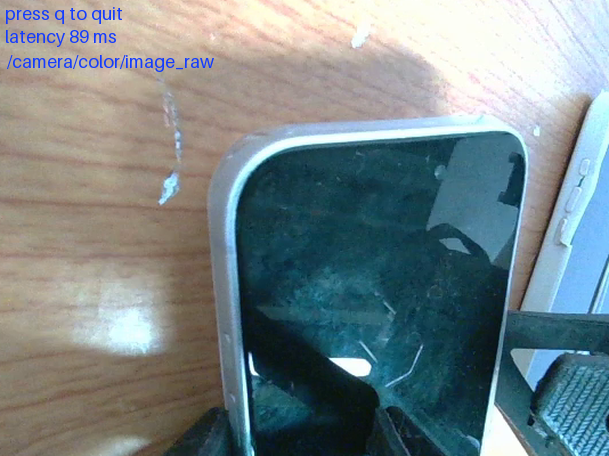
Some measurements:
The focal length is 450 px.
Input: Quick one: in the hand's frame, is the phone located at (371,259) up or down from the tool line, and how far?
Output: Roughly 3.8 cm up.
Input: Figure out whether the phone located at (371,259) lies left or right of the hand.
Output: That's right.
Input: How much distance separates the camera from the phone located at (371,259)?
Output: Its depth is about 8.5 cm.
